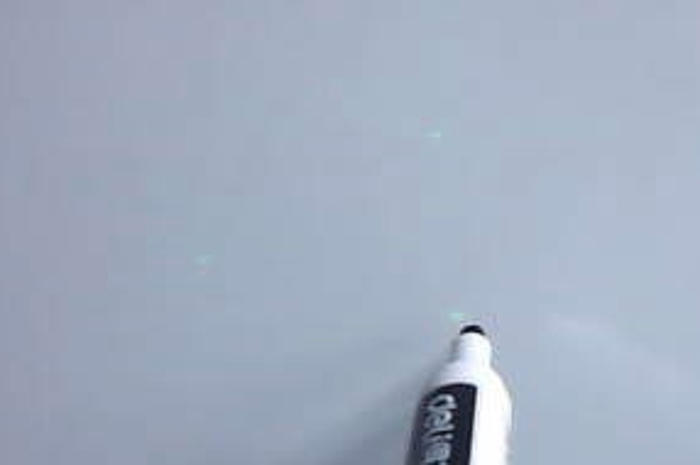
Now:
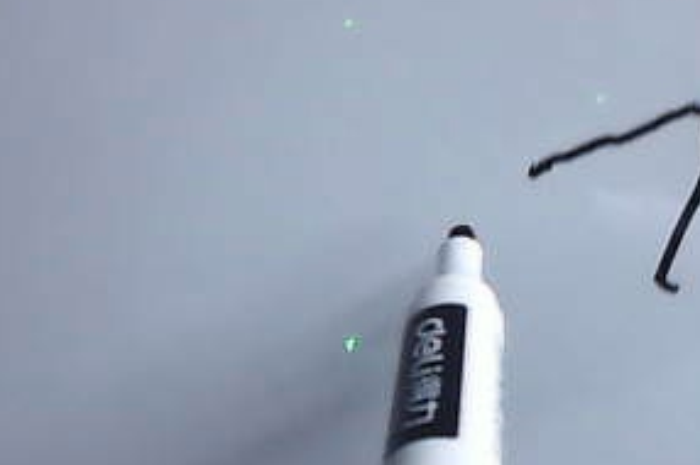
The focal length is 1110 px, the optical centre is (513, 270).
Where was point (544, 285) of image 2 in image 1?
out of view
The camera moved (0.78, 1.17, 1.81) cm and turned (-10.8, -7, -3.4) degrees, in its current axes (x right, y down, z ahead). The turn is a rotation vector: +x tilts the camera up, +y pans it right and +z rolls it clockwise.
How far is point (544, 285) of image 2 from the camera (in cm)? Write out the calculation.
Match in image 1: out of view, so can't triangulate
Depth ≈ 20.3 cm
